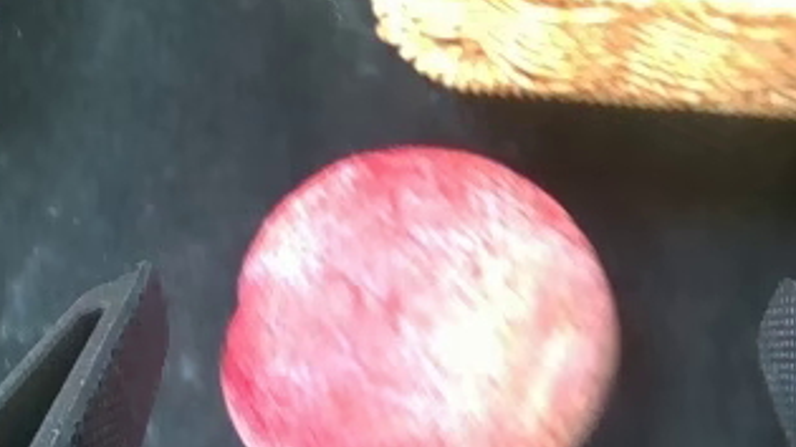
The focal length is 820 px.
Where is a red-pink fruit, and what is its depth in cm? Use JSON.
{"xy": [420, 334], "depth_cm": 11.8}
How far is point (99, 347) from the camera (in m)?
0.105
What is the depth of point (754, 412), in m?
0.177
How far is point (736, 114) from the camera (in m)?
0.173
